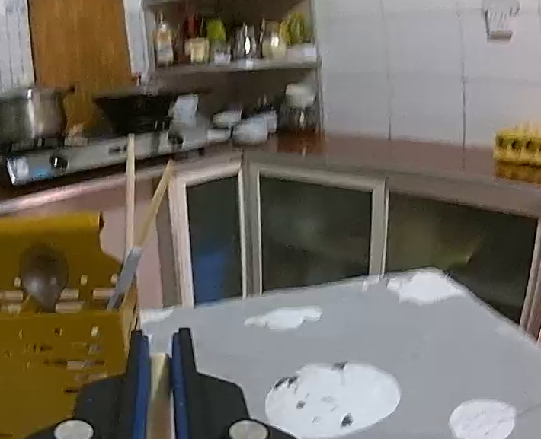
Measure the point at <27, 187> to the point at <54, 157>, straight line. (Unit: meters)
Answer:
0.11 metres
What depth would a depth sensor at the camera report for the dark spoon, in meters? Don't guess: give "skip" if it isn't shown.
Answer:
0.29 metres
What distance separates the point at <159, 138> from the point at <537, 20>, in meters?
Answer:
1.39 metres
